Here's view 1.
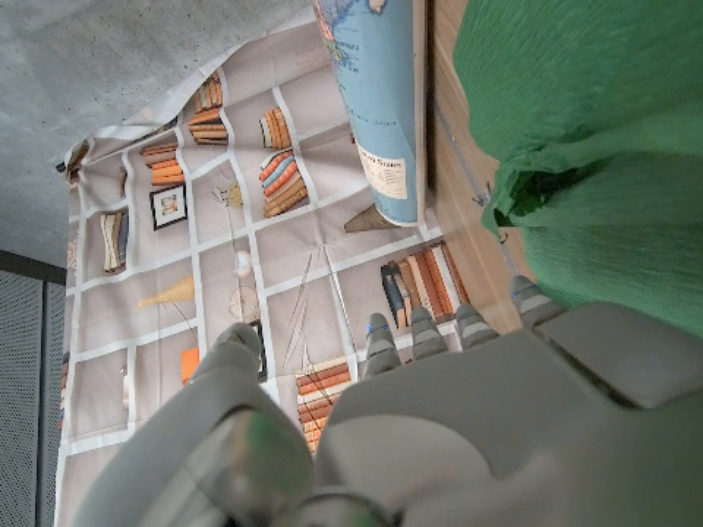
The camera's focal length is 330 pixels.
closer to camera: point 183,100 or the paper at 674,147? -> the paper at 674,147
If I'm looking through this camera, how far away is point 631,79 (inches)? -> about 3.9 inches
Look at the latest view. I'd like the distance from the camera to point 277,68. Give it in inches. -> about 35.4 inches
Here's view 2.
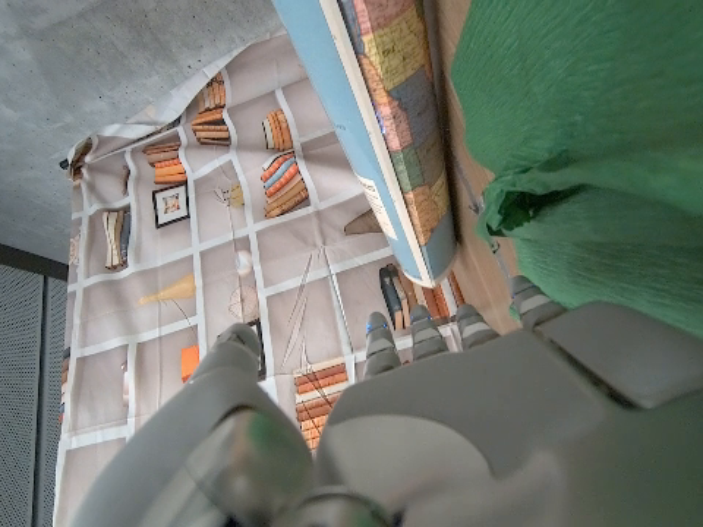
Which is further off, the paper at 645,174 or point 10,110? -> point 10,110
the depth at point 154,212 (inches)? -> about 34.0 inches
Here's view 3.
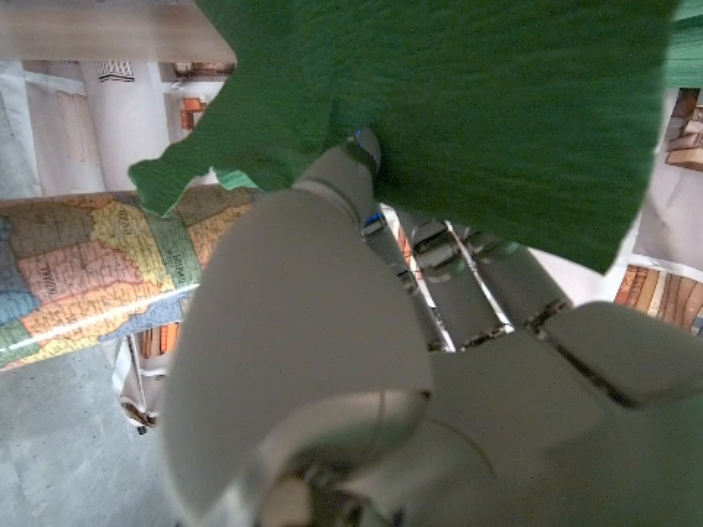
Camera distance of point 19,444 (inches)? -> about 33.1 inches
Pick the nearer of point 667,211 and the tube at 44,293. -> the tube at 44,293
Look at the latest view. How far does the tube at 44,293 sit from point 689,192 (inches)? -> about 32.1 inches
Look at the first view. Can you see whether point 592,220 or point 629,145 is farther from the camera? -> point 592,220
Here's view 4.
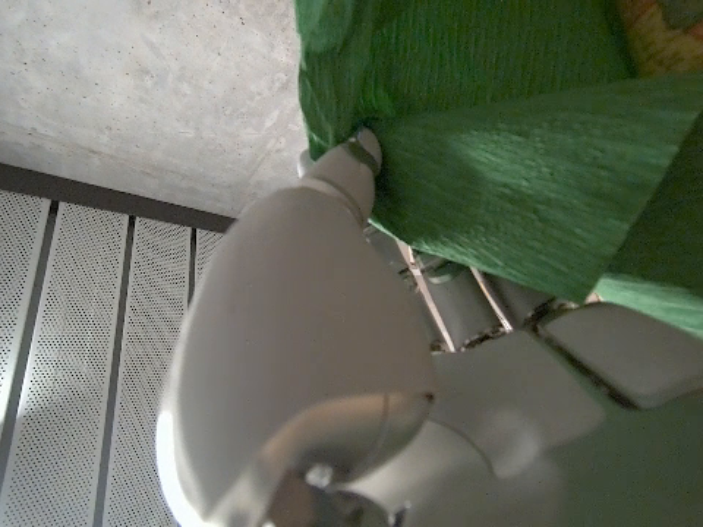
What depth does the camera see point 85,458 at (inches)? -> about 37.7 inches
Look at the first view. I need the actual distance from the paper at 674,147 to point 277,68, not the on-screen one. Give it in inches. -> about 39.0 inches
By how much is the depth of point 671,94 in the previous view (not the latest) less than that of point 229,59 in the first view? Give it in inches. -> 17.7 inches
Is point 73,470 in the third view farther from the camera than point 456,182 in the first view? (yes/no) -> yes
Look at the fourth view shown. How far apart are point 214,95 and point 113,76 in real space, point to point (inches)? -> about 8.7 inches
